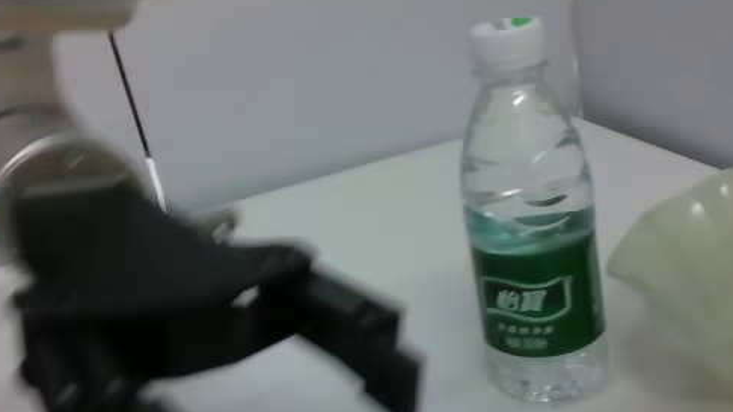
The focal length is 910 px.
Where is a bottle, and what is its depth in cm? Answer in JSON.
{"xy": [525, 175], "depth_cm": 39.5}
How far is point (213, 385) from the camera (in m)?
0.51
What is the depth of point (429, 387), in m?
0.47
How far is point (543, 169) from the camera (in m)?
0.40
